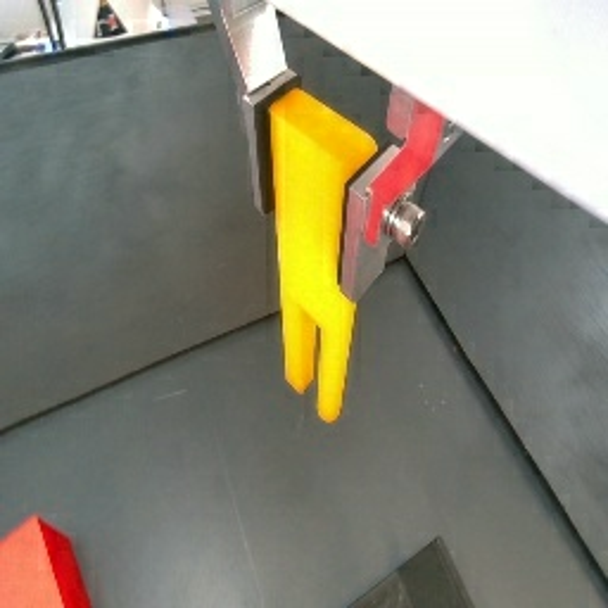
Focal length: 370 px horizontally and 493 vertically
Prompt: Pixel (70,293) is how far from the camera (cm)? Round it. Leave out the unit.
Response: 32

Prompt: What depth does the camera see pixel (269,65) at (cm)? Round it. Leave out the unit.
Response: 13

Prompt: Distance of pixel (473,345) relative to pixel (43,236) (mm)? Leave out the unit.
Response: 401

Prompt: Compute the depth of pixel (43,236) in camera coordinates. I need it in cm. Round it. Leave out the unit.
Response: 31

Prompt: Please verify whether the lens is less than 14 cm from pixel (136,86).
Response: Nope.

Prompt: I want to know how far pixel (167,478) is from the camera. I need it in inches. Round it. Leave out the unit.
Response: 12

